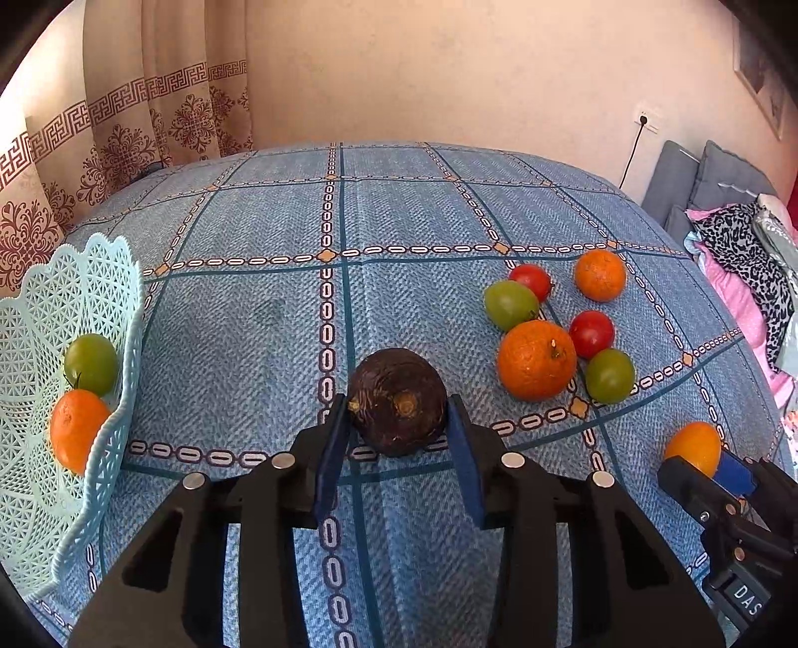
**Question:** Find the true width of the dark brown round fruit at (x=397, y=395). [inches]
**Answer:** 1.5in.

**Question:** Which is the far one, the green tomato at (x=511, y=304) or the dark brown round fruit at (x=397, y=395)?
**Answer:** The green tomato.

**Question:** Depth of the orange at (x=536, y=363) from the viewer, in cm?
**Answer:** 12.0cm.

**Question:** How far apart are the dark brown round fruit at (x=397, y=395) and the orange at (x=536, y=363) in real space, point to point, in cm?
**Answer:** 6.1cm.

